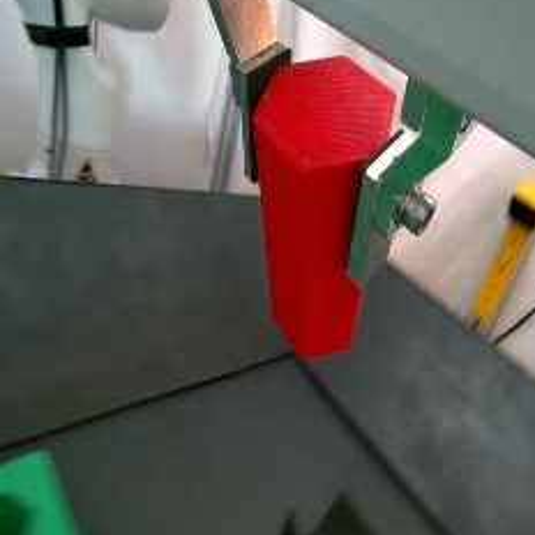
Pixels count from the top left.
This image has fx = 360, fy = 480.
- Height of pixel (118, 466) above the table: 0 mm
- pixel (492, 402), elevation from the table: 112 mm
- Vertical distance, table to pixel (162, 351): 36 mm
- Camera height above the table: 340 mm
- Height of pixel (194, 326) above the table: 49 mm
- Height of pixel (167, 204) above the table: 146 mm
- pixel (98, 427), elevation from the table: 0 mm
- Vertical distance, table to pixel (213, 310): 59 mm
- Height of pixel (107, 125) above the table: 170 mm
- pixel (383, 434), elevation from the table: 24 mm
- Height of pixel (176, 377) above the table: 15 mm
